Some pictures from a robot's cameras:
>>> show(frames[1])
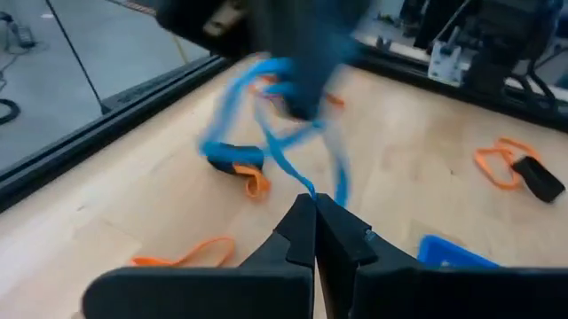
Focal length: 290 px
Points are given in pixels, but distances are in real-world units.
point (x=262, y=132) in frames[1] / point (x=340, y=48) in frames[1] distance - 237 millimeters.
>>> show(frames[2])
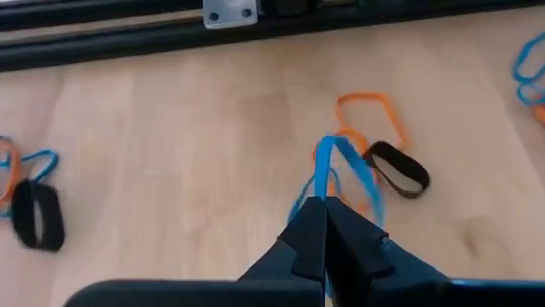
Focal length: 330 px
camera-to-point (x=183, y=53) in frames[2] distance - 327 millimeters.
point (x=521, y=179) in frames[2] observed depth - 241 millimeters.
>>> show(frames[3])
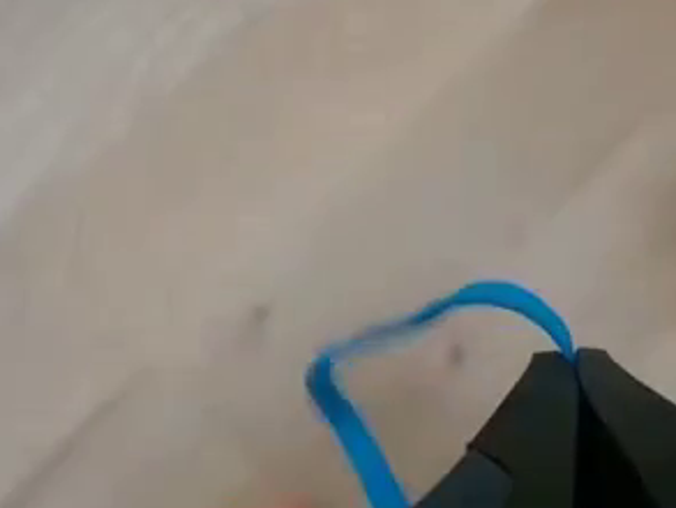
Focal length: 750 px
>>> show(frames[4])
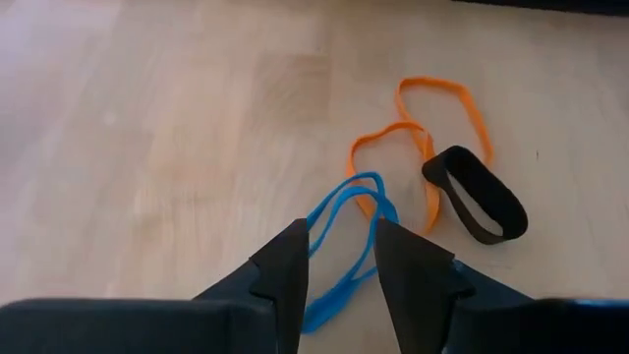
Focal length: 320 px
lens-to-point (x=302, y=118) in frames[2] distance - 283 millimeters.
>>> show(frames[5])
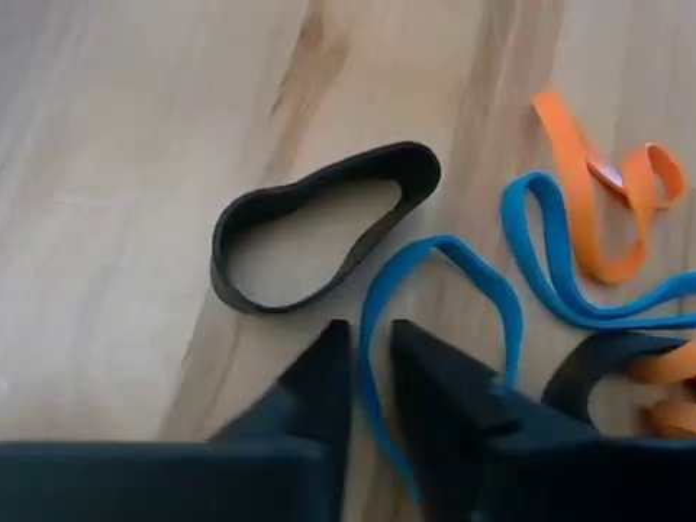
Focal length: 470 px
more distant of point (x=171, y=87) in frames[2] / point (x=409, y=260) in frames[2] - Point (x=171, y=87) in frames[2].
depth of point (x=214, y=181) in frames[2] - 265 millimeters.
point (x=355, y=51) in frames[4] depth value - 204 millimeters.
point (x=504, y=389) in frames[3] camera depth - 193 millimeters.
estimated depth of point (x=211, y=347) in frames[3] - 198 millimeters.
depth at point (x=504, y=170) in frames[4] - 174 millimeters.
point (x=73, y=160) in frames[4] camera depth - 165 millimeters.
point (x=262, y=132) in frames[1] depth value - 335 millimeters.
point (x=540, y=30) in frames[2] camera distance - 302 millimeters.
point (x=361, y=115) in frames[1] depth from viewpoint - 387 millimeters.
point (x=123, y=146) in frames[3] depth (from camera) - 209 millimeters.
